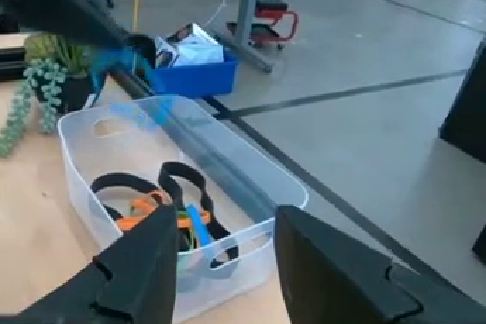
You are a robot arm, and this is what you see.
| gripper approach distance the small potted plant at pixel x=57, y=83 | 0.41m |
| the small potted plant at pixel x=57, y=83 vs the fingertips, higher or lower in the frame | Higher |
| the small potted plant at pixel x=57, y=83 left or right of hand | Left |
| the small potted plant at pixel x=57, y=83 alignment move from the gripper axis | Left 0.15m, down 0.06m |
